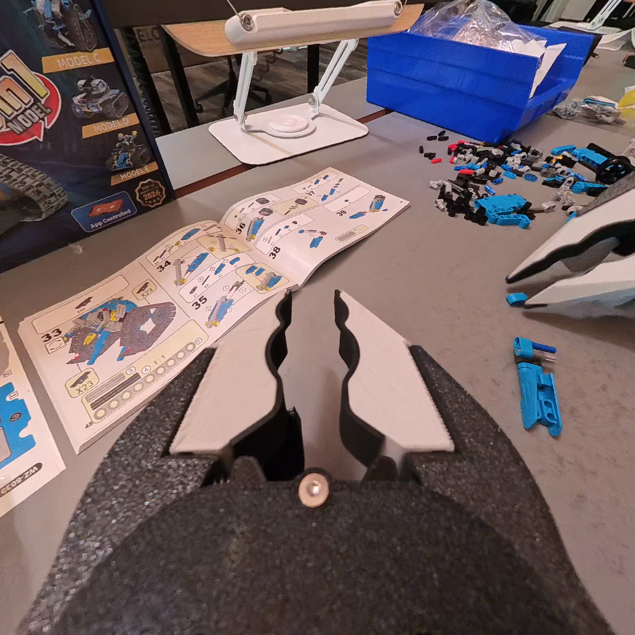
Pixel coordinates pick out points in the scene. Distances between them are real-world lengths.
Query: For the log: distance between pixel (x=542, y=457) and pixel (x=140, y=31)?
Result: About 3749 mm
Query: For the log: distance between pixel (x=623, y=510) and pixel (x=155, y=444)?
Result: About 237 mm
Query: For the log: distance between pixel (x=32, y=192) and pixel (x=442, y=208)?
Result: About 393 mm
Query: Looking at this photo, what's the depth of pixel (x=32, y=192)?
Result: About 223 mm
